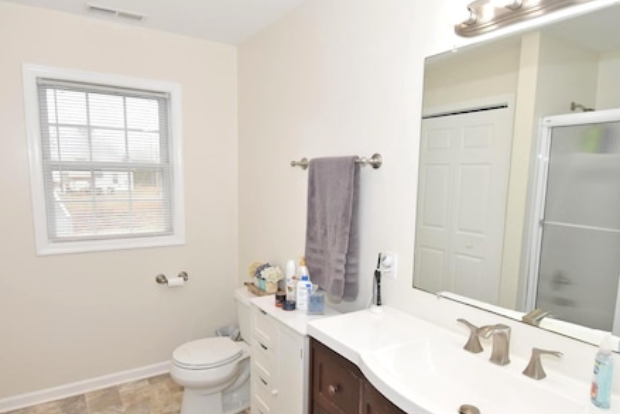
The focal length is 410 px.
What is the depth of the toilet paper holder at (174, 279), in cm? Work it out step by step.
Edges: (155, 281), (188, 277)
True size ≈ 25.4 cm
Size in the image = √((188 − 155)² + (281 − 277)²) = 33 px
Distance = focal length × true size ÷ size in the image = 410 × 25.4 ÷ 33 = 315.6 cm
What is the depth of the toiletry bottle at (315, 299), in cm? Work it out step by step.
Edges: (316, 284), (314, 315)
True size ≈ 15.4 cm
Size in the image = √((316 − 314)² + (315 − 284)²) = 31 px
Distance = focal length × true size ÷ size in the image = 410 × 15.4 ÷ 31 = 203.7 cm
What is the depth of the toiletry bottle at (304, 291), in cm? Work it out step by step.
Edges: (305, 274), (303, 311)
True size ≈ 19.1 cm
Size in the image = √((305 − 303)² + (311 − 274)²) = 37 px
Distance = focal length × true size ÷ size in the image = 410 × 19.1 ÷ 37 = 211.6 cm
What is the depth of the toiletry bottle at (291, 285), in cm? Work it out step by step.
Edges: (291, 259), (290, 310)
True size ≈ 27.5 cm
Size in the image = √((291 − 290)² + (310 − 259)²) = 51 px
Distance = focal length × true size ÷ size in the image = 410 × 27.5 ÷ 51 = 221.1 cm
